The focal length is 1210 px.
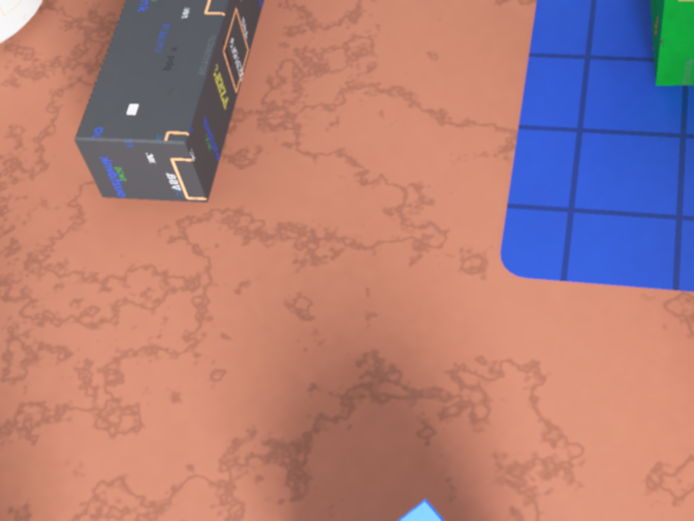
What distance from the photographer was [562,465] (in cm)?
40.7

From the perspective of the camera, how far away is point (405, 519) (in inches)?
13.68

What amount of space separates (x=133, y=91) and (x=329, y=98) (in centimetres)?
8.5

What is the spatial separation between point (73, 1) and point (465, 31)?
7.44 inches

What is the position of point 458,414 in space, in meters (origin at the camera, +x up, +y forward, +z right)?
(-0.054, 0.423, 0.039)

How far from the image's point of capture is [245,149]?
0.507m

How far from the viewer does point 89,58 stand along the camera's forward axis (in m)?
0.551

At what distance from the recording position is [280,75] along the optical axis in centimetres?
52.8

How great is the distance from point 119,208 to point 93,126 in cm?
4.0

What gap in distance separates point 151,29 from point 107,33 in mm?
67

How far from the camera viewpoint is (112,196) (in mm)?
500

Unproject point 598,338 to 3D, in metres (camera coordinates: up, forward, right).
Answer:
(-0.028, 0.433, 0.090)

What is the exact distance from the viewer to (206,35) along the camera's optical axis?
1.617 ft

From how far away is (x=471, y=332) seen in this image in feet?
1.448

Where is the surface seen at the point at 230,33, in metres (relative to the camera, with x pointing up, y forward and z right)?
(0.096, 0.509, -0.049)

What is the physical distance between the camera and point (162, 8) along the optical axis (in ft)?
1.659
